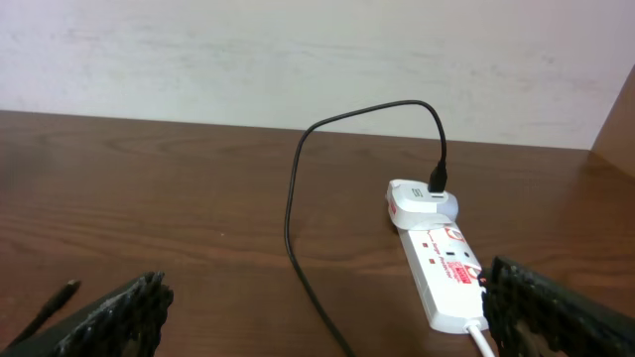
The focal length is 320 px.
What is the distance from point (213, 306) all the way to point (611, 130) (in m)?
0.738

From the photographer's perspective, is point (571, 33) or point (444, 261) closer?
point (444, 261)

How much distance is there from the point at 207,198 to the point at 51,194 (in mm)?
191

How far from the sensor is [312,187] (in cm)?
44.1

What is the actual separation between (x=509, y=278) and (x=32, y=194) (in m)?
0.503

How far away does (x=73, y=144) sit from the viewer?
50.6 cm

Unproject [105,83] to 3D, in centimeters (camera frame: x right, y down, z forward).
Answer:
(-37.3, -16.6, 57.0)

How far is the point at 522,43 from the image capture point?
53.6cm

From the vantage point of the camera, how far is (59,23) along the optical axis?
1.714 feet

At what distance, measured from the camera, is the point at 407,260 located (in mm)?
334

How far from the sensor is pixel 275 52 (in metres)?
0.542

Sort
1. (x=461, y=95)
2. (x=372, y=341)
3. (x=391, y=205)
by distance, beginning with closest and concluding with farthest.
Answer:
(x=372, y=341) → (x=391, y=205) → (x=461, y=95)

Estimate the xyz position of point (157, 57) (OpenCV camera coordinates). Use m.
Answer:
(-0.268, -0.205, 0.546)

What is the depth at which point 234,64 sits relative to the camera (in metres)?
0.551

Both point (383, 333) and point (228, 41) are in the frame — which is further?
point (228, 41)

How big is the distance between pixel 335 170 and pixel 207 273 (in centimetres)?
24.6

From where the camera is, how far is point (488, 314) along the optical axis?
93 mm
